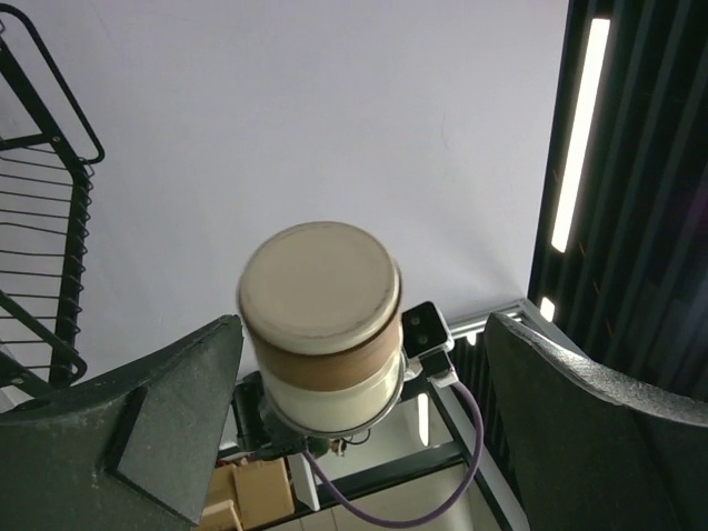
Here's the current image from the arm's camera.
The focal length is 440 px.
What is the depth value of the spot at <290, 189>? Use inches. 26.2 in
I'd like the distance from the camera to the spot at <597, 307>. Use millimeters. 2312 mm
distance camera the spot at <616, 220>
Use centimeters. 215.3 cm
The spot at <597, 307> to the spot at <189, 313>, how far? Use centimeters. 224.6 cm
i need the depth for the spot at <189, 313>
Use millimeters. 733 mm
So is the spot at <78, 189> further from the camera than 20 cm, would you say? Yes
